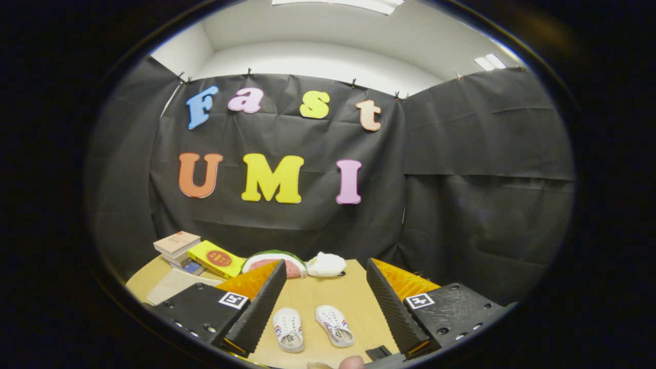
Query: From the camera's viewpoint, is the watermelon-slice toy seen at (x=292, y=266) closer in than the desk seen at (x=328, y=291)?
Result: no
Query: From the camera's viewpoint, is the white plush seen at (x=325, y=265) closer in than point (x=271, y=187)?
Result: yes
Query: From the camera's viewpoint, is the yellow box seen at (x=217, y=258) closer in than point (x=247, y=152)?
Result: yes
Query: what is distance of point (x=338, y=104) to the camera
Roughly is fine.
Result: 109 centimetres
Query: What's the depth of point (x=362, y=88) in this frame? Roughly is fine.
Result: 115 centimetres
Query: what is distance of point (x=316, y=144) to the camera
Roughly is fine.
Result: 102 centimetres
